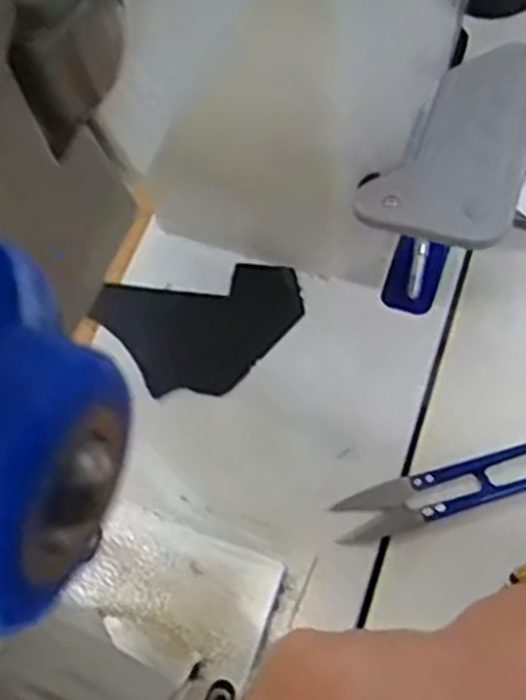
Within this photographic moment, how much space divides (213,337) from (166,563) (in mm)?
120

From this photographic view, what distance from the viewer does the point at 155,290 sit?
18.14 inches

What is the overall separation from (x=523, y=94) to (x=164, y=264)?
21.2cm

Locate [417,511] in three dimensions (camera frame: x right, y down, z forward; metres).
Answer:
(0.075, 0.078, 0.395)

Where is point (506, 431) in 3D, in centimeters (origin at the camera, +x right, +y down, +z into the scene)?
(12.5, 4.2, 41.6)

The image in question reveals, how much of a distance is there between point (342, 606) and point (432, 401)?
0.116 meters

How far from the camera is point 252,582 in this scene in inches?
15.37

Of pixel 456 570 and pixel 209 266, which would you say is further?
pixel 209 266

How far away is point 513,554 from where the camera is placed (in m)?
0.381

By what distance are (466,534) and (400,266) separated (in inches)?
5.99

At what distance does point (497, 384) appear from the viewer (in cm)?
42.4

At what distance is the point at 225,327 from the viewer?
0.447m

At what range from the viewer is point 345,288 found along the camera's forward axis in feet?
1.504

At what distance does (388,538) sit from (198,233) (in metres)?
0.202

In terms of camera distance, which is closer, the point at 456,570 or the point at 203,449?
the point at 456,570

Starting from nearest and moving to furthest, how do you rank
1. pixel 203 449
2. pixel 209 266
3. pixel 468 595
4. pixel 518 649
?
pixel 518 649 < pixel 468 595 < pixel 203 449 < pixel 209 266

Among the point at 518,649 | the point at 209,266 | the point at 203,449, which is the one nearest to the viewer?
the point at 518,649

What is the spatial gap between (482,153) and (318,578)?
214 mm

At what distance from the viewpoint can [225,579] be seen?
390 mm

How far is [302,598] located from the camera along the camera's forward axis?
1.285ft

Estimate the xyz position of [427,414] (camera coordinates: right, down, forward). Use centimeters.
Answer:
(8.6, 3.4, 42.6)

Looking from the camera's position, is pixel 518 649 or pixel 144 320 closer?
pixel 518 649

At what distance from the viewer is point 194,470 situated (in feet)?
1.375
